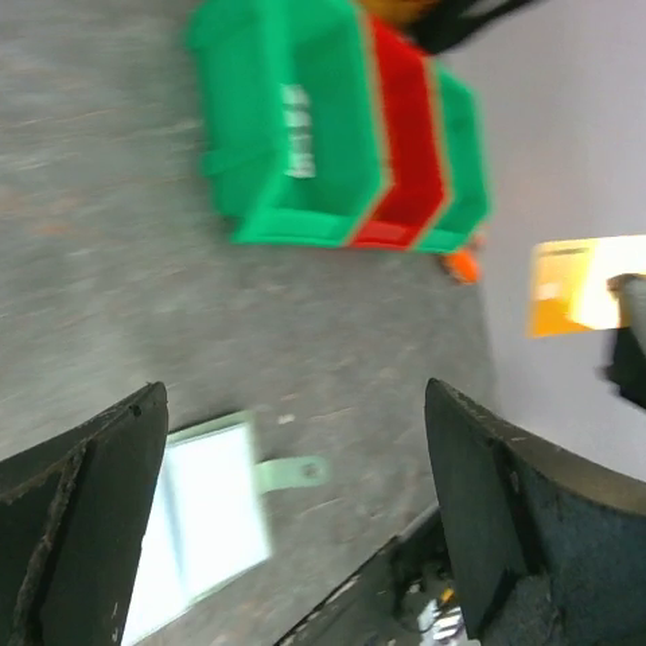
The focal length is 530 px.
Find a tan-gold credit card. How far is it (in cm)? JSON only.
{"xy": [569, 299], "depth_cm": 29.4}
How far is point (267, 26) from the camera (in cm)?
31.9
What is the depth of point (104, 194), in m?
0.30
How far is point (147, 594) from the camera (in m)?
0.29
